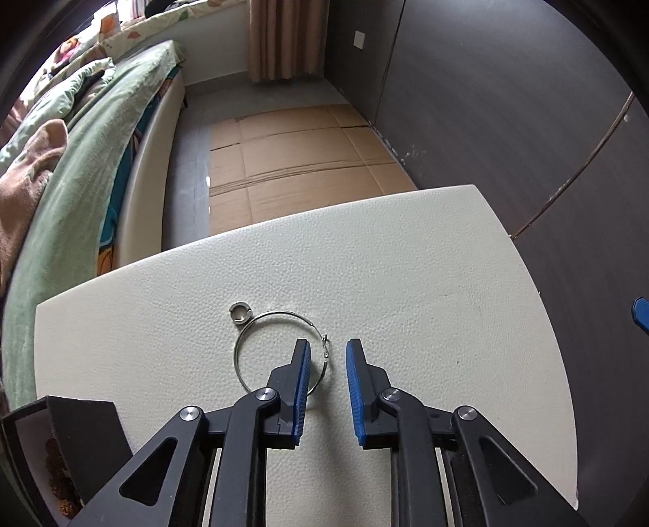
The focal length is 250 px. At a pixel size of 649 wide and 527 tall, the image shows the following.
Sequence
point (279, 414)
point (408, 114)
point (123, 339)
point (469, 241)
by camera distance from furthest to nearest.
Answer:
point (408, 114), point (469, 241), point (123, 339), point (279, 414)

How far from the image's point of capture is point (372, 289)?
0.143 m

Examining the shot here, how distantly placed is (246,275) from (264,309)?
0.024 m

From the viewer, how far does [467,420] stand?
6.1cm

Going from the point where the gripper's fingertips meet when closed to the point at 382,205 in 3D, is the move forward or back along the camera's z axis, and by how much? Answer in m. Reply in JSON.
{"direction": "forward", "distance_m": 0.037}

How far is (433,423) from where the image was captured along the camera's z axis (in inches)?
2.65

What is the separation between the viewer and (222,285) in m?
0.137

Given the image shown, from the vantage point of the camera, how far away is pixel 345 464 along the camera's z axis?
0.341 feet

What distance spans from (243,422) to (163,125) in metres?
0.918

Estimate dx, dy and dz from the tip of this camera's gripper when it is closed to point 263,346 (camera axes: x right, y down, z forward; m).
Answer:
(-0.033, -0.001, -0.005)

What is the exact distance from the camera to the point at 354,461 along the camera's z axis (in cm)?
10.5

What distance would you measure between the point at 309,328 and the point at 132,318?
11.5 cm

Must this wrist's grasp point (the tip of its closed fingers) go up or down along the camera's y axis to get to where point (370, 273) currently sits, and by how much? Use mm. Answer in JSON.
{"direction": "up", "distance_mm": 40}

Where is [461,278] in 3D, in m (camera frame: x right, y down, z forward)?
(0.090, -0.002, 0.149)

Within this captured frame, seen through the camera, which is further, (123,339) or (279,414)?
(123,339)

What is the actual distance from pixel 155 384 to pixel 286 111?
1175 millimetres

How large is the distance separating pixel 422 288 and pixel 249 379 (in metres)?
0.112

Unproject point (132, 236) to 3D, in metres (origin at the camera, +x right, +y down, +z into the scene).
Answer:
(-0.365, -0.085, 0.359)

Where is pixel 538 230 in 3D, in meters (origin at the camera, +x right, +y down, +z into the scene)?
(0.455, -0.112, 0.385)

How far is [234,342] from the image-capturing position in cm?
12.5

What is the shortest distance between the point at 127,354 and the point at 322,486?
13.7 centimetres

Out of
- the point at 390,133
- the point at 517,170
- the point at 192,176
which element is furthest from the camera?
the point at 390,133

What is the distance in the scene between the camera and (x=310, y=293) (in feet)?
0.456

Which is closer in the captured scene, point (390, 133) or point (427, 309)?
point (427, 309)

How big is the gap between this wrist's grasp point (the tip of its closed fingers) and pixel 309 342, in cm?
1.3

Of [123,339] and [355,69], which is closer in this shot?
[123,339]

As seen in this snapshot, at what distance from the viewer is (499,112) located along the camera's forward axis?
360mm
